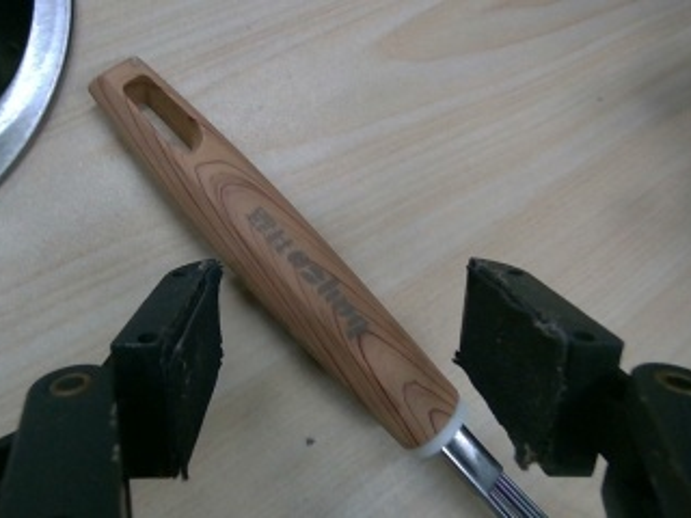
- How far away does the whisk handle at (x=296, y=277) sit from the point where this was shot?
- 0.117 m.
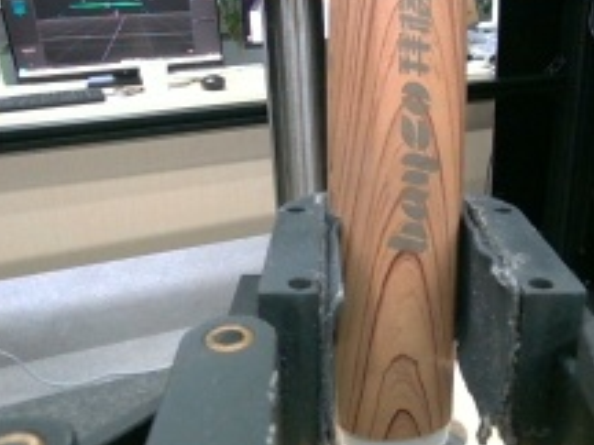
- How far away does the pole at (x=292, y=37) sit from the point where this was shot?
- 0.172 m.
